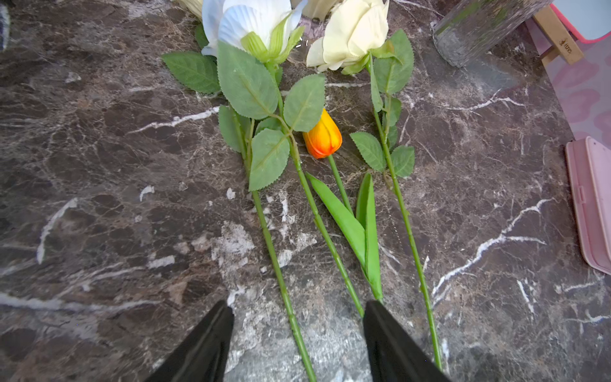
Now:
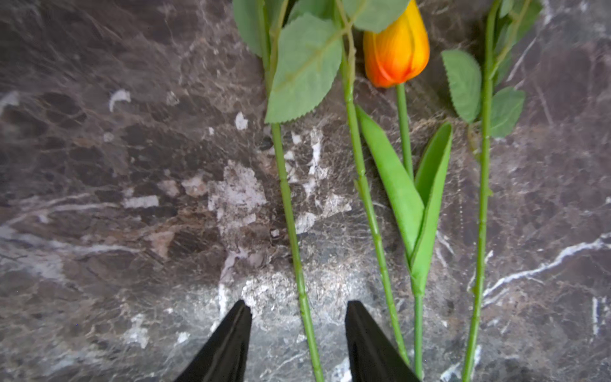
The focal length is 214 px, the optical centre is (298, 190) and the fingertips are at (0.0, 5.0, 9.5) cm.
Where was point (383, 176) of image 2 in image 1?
[332, 213]
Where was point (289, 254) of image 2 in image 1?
[277, 285]
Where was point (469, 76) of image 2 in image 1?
[371, 144]
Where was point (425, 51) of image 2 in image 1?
[338, 136]
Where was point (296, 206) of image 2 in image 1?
[276, 246]
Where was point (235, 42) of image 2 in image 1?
[223, 146]
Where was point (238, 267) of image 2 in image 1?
[238, 303]
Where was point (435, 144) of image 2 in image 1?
[363, 187]
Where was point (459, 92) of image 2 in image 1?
[367, 154]
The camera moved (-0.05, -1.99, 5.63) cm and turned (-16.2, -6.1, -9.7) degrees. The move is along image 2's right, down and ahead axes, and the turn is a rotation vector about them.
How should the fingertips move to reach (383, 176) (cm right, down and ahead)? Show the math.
Match in image 1: (332, 213)
Lens distortion: small
Corrected for the turn = (332, 213) rotated by (16.2, 6.1, 9.7) degrees = (357, 160)
Shift in x = 357 - 383 = -26 px
Pixels from centre = 357 - 298 = 59 px
Depth = (focal length * move right - pixels from centre * move ahead) / shift = (214 * (-0.05) - 59 * 5.63) / (-26) = (-10.7 - 332.17) / (-26) = -342.87 / (-26) = 13.2 cm
Right of the camera = (x - centre x) * depth / focal length = (383 - 298) * 13.2 / 214 = 5.2 cm
Down from the camera = (y - centre y) * depth / focal length = (176 - 190) * 13.2 / 214 = -0.9 cm
From the fingertips = (right, down, depth) - fingertips = (5.2, -0.9, 13.2) - (0.0, 5.0, 9.5) = (5.2, -5.9, 3.7) cm
Would closing now pinch that exact spot? no
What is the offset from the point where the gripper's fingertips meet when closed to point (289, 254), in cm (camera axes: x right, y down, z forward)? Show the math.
Match in image 1: (277, 285)
Lens distortion: small, but non-square pixels can throw off triangulation
Estimated depth: about 13.8 cm
Right of the camera: about -0.6 cm
Down from the camera: about 3.9 cm
From the fingertips = (right, down, depth) - fingertips = (-0.6, 3.9, 13.8) - (0.0, 5.0, 9.5) = (-0.6, -1.1, 4.3) cm
Would closing now pinch that exact spot? no
